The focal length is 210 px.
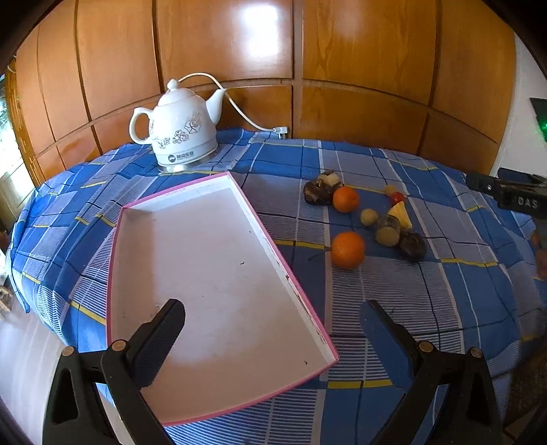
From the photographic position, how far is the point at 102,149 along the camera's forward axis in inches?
23.01

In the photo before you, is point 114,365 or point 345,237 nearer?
point 114,365

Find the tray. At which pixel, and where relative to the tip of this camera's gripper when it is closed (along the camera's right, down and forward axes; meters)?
(212,260), offset (-0.068, -0.010, 0.103)

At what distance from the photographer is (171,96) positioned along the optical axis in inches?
12.59

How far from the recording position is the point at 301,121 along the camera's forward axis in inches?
19.59

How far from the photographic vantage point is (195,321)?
183 mm

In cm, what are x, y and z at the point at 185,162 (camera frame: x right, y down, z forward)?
(-18.2, -16.0, 39.4)

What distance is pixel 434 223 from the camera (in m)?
0.29

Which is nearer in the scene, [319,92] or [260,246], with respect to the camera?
[260,246]

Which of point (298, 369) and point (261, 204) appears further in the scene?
point (261, 204)

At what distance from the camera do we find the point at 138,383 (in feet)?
0.17

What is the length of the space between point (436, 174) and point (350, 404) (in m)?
0.54

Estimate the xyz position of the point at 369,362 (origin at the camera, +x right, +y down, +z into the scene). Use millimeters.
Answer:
(90, 113, 153)

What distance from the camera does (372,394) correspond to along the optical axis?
0.13 metres

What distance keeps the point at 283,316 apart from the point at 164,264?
0.500ft

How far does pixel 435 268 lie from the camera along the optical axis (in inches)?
8.74

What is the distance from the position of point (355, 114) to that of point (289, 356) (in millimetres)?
561

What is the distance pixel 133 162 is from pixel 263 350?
53.0cm
